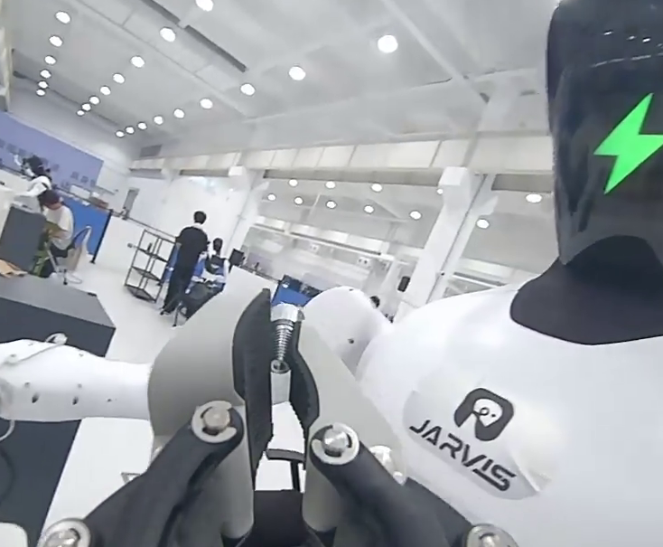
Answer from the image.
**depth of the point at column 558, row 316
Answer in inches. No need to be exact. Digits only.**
13

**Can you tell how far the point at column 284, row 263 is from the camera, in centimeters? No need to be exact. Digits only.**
822

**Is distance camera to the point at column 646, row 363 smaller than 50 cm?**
Yes

